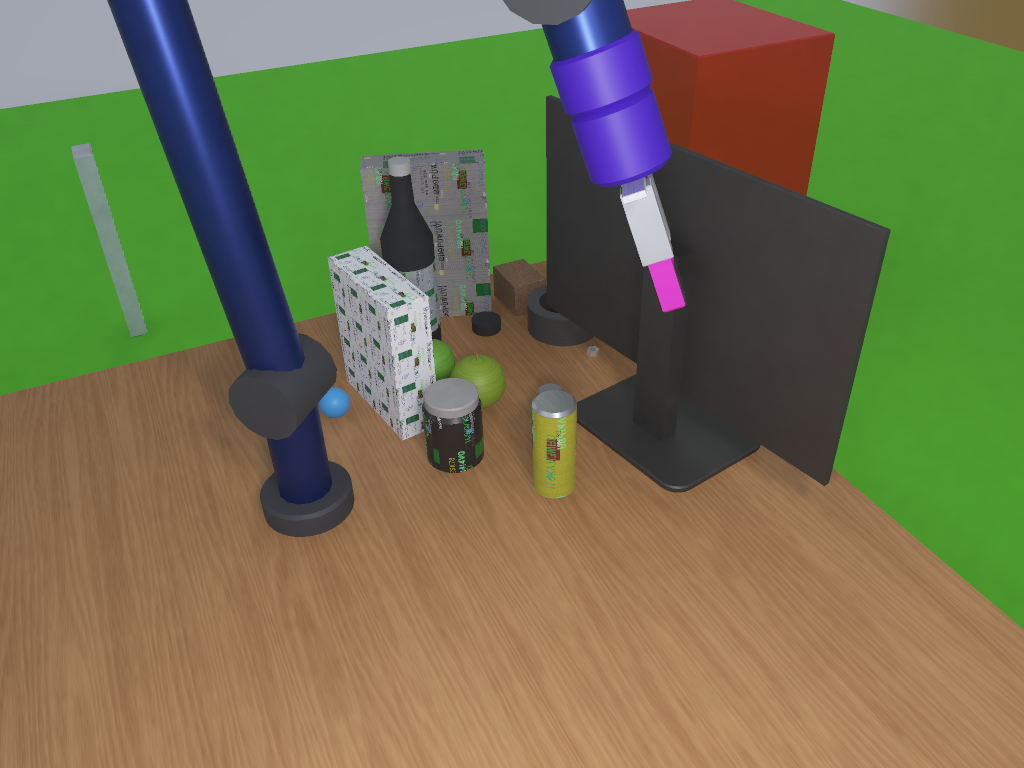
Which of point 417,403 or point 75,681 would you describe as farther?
point 417,403

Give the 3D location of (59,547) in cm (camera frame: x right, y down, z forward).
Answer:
(-53.5, 19.3, 105.7)

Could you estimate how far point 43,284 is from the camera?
3183 mm

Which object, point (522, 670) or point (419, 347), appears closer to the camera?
point (522, 670)

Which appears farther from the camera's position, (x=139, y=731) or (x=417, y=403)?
(x=417, y=403)

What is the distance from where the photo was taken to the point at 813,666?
896 mm

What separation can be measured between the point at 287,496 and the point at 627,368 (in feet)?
1.77

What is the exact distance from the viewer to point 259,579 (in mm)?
1008

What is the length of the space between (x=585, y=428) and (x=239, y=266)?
1.720 ft

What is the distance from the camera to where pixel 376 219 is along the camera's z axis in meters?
1.35

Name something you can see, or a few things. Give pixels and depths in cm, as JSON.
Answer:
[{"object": "box", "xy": [516, 284], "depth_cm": 143.1}, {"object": "can", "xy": [554, 443], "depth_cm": 104.7}]

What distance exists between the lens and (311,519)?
104.2 cm

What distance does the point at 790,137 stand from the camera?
2512 millimetres

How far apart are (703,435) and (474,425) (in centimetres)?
30.8

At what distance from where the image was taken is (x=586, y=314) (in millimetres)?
1254

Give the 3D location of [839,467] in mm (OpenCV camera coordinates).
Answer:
(838, 214, 2287)

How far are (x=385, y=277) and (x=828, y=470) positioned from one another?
586 mm

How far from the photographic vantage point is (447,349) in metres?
1.28
